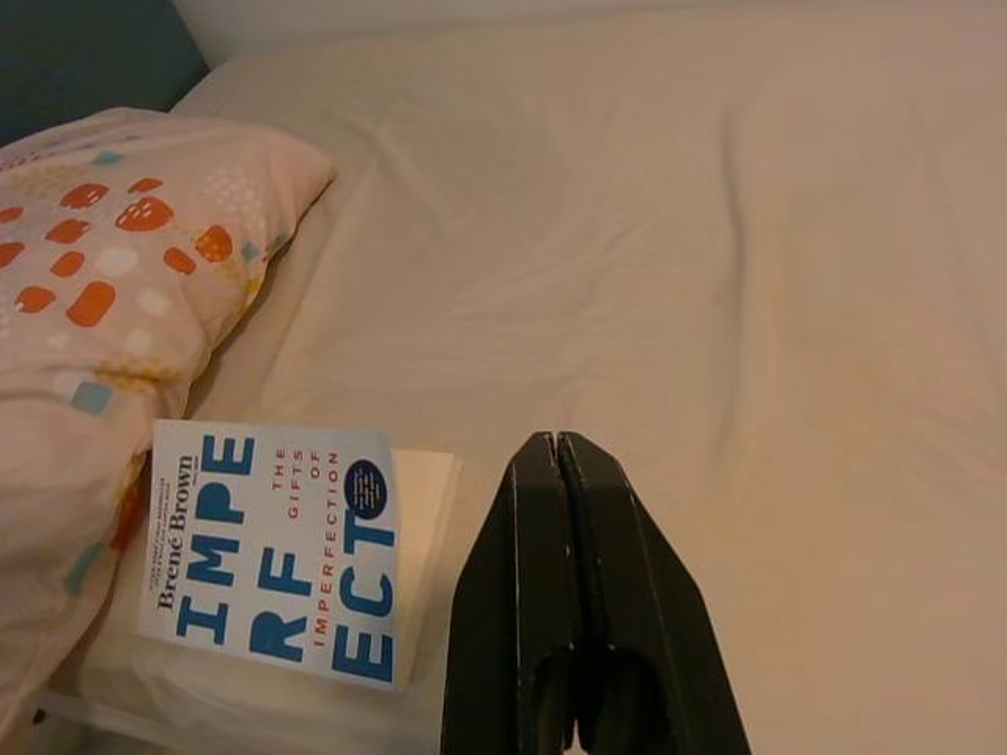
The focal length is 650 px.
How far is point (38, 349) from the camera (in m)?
0.441
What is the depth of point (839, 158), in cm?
56.5
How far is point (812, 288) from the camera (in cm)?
46.8
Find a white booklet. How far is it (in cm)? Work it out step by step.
Location: (271, 562)
Endpoints: (268, 663), (284, 427)
Span in pixels = sqrt((284 - 268)^2 + (663 - 427)^2) = 237 px
True span: about 14.1 cm
Distance = focal length * true span / span in pixels = 650 * 14.1 / 237 = 38.7 cm
